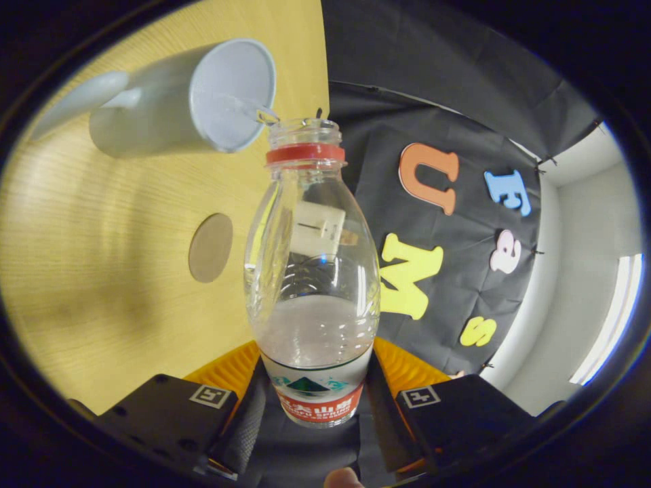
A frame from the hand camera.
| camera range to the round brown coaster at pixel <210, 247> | 27.1 centimeters |
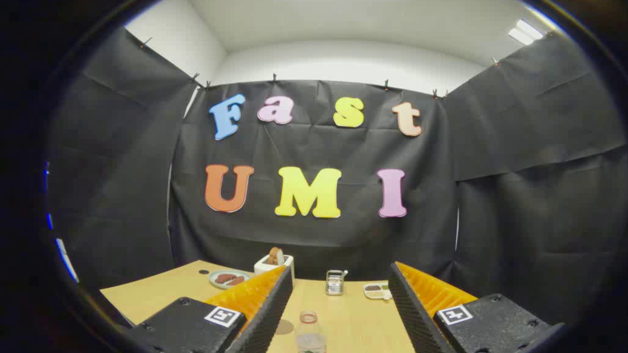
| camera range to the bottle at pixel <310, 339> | 26.7 centimeters |
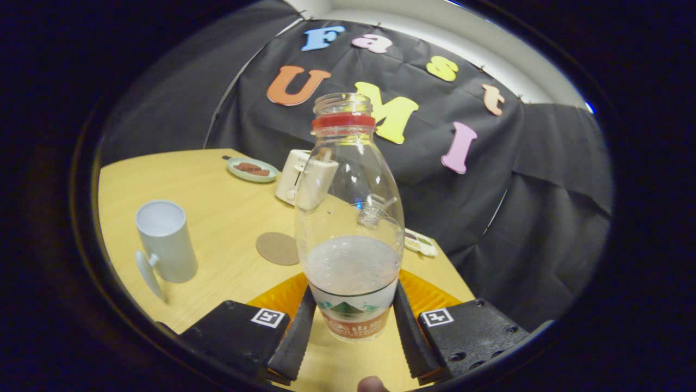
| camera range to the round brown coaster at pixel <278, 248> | 28.4 centimeters |
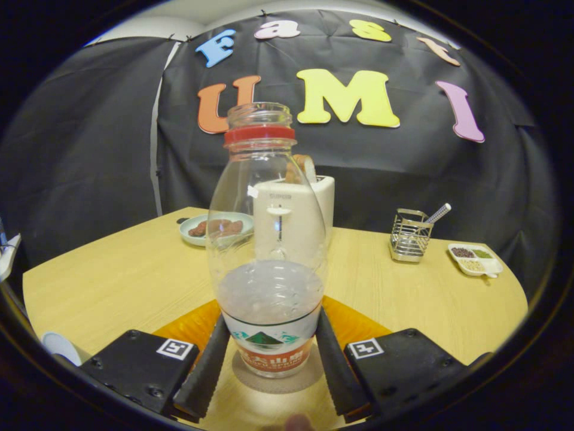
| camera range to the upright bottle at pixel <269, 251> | 8.7 centimeters |
